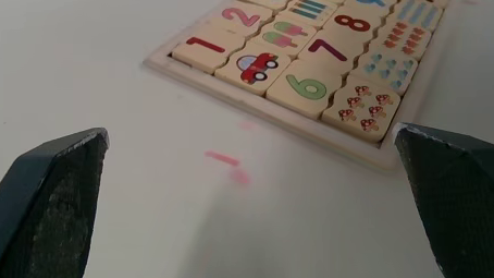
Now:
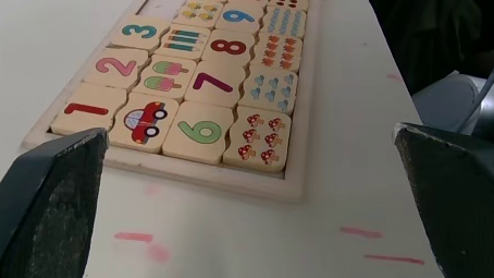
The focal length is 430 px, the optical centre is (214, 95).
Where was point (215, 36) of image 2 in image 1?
[342, 11]
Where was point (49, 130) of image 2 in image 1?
[170, 54]
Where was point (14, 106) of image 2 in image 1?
[144, 30]
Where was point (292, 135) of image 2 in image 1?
[398, 113]
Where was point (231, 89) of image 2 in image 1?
[345, 59]
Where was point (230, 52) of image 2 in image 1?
[352, 28]
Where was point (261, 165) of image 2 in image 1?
[359, 130]
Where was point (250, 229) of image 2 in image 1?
[333, 182]
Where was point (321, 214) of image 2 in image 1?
[410, 190]
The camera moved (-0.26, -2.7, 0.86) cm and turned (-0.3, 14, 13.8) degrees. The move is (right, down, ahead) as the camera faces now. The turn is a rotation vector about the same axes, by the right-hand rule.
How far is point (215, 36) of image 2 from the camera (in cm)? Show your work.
Match in image 1: (342, 11)
Lens distortion: small
With the camera's turn undone = (342, 11) rotated by (0.3, -14, -13.8) degrees = (212, -3)
Parallax in y = -3 − 36 = -39 px
Pixels from centre = -3 − 95 = -98 px
Depth = (focal length × move down − pixels from centre × move ahead) / parallax = (430 × (-2.7) − (-98) × 0.86) / (-39) = (-1161 − (-84.28)) / (-39) = -1076.72 / (-39) = 27.6 cm
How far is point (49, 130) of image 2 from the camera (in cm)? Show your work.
Match in image 1: (170, 54)
Lens distortion: small
With the camera's turn undone = (170, 54) rotated by (0.3, -14, -13.8) degrees = (50, 75)
Parallax in y = 75 − 130 = -55 px
Pixels from centre = 75 − 95 = -20 px
Depth = (focal length × move down − pixels from centre × move ahead) / parallax = (430 × (-2.7) − (-20) × 0.86) / (-55) = (-1161 − (-17.2)) / (-55) = -1143.8 / (-55) = 20.8 cm
